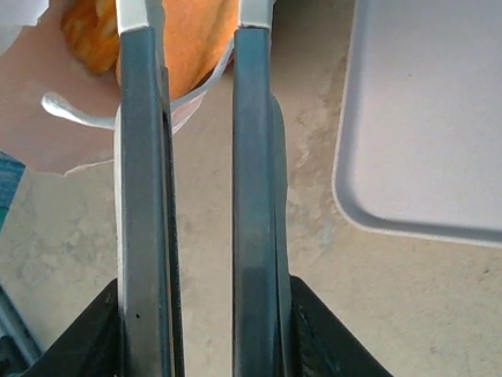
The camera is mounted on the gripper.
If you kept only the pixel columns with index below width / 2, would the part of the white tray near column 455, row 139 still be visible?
no

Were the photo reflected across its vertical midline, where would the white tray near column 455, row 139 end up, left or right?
left

